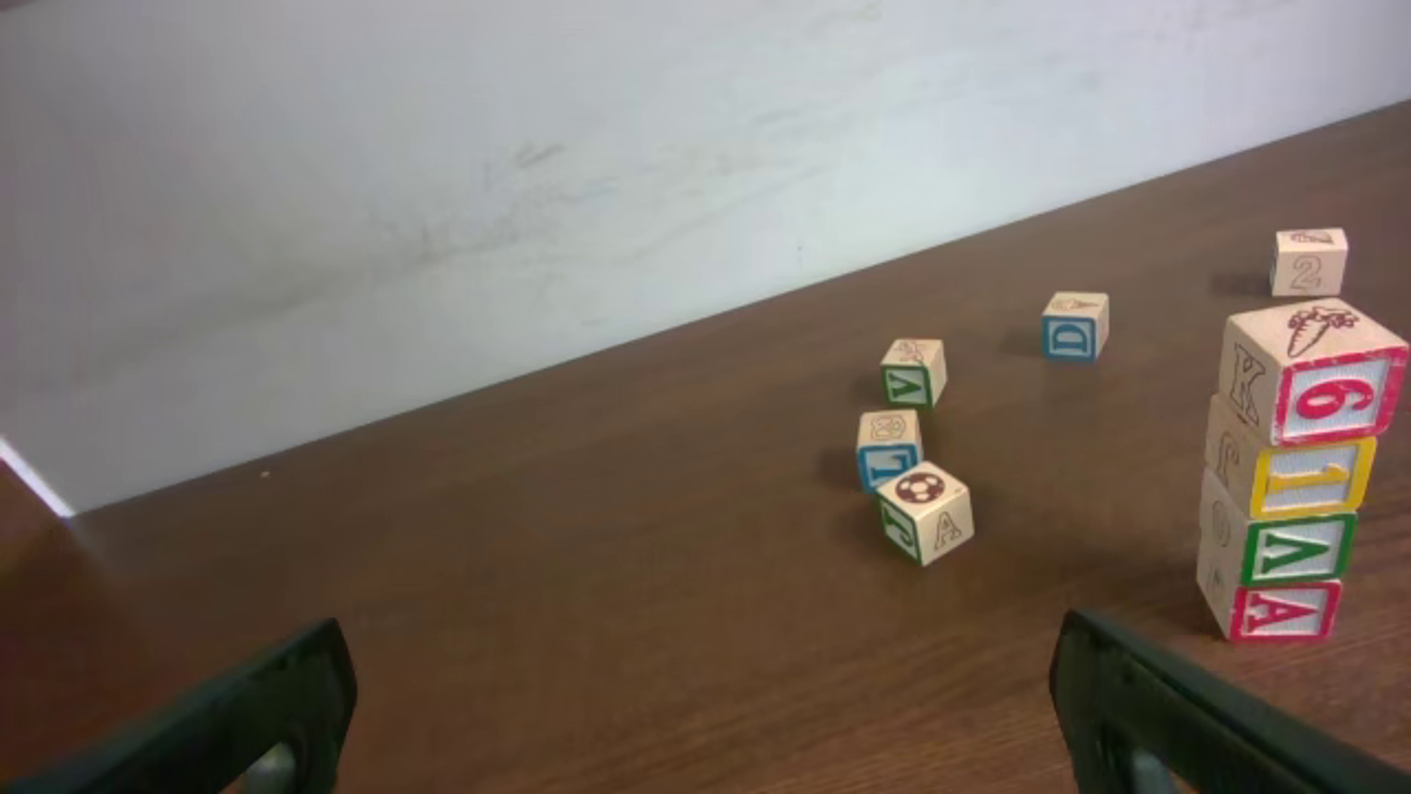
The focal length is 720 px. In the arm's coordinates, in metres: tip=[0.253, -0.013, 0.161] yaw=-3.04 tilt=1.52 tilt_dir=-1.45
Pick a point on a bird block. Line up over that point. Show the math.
Bird block: at (1310, 356)
Spot straight below the gripper: below the image
Offset right in the image ~ 0.158 m
Offset up in the image ~ 0.110 m
Image right, in the arm's axes = (cos(yaw), sin(yaw)) = (cos(-3.04), sin(-3.04)) = (-0.995, -0.101)
Image up, in the arm's axes = (-sin(yaw), cos(yaw)) = (0.101, -0.995)
Move = offset right * image right + offset up * image up = 0.158 * (-0.995, -0.101) + 0.110 * (0.101, -0.995) = (-0.146, -0.125) m
Goal = tip + move = (0.253, -0.013) + (-0.146, -0.125) = (0.107, -0.138) m
Distance to move = sqrt((-0.146)**2 + (-0.125)**2) = 0.192 m
Lined up already (within 0.02 m)? 0.192 >= 0.02, so no
